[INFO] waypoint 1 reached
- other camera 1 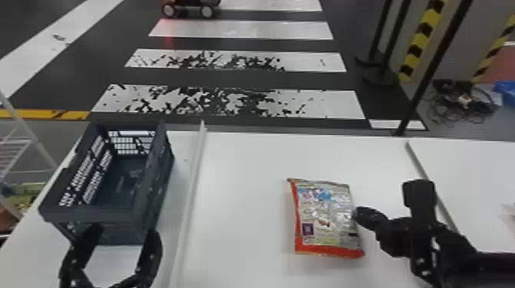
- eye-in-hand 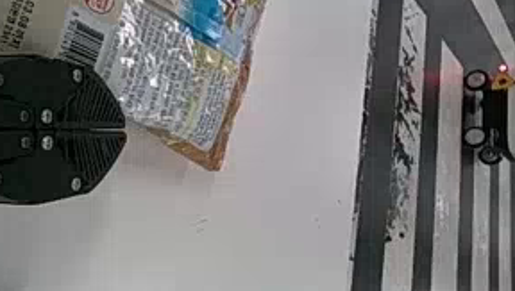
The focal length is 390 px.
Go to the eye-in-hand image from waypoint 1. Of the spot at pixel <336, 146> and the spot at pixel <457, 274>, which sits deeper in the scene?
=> The spot at pixel <457, 274>
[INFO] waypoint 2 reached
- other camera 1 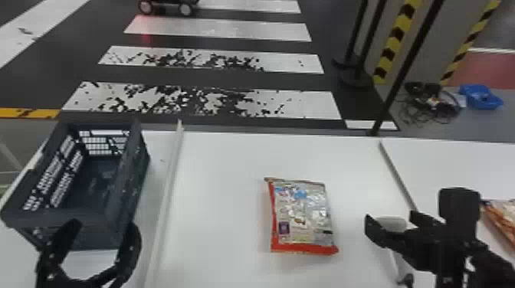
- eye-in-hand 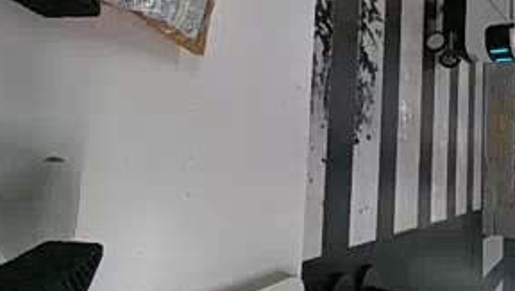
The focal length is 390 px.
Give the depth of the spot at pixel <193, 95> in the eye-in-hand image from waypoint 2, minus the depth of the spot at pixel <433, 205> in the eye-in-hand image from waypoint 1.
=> -236.1cm
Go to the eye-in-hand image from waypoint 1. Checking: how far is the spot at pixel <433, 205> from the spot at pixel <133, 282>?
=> 283.3cm
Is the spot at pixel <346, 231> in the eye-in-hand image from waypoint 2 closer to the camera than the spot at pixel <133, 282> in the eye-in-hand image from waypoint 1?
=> No
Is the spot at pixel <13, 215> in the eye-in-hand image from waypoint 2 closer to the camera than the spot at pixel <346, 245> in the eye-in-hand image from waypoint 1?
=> Yes
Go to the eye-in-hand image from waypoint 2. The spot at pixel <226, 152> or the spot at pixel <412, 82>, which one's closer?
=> The spot at pixel <226, 152>
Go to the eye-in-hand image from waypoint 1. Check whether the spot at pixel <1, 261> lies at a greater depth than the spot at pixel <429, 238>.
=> No
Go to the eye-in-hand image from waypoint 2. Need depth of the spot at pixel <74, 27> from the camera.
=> 28.7cm
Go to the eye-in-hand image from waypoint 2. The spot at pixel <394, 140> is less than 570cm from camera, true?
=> Yes
